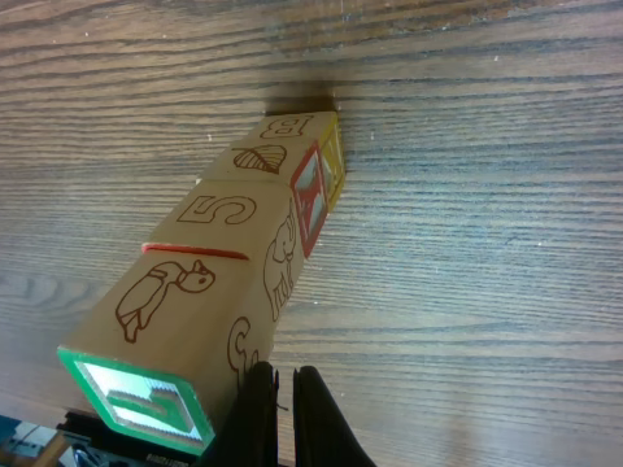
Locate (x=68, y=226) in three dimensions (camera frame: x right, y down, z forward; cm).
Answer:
(-14.9, -0.4, 25.2)

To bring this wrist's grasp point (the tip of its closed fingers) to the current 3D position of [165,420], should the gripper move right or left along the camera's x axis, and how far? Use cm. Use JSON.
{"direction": "left", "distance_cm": 2.6}

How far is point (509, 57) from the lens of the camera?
0.134 meters

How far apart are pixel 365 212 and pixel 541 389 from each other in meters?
0.135

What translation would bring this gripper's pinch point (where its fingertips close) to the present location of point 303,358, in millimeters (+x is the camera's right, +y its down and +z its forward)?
(-2, 44, 169)

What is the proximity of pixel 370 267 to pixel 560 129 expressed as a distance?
0.096 m

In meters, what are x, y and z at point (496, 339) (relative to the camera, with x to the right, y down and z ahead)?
(0.090, 0.051, 0.207)

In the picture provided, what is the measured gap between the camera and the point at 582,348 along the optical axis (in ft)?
0.643

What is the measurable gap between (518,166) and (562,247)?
41 mm

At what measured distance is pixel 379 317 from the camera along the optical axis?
22.1 centimetres

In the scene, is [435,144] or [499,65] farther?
[435,144]

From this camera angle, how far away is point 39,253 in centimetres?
27.9

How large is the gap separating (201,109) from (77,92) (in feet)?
0.212

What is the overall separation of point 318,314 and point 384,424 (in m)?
0.104

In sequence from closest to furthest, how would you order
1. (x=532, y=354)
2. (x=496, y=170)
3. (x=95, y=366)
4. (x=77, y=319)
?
(x=95, y=366) < (x=496, y=170) < (x=532, y=354) < (x=77, y=319)

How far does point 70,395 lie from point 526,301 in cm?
43.3

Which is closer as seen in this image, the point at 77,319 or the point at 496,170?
the point at 496,170

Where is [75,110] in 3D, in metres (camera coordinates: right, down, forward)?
(-0.113, -0.059, 0.197)

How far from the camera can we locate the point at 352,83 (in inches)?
6.01

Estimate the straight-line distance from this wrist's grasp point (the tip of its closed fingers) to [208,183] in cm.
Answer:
6.1

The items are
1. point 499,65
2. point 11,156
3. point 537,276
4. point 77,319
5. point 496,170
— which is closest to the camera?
point 499,65

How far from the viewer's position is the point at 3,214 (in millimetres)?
264

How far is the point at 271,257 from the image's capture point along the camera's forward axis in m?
0.105

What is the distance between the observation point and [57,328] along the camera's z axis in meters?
0.338

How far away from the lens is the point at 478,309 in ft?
0.654

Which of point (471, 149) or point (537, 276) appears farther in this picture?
point (537, 276)

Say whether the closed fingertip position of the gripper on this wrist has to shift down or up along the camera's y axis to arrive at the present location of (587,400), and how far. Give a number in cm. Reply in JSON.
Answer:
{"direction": "down", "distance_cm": 4.9}
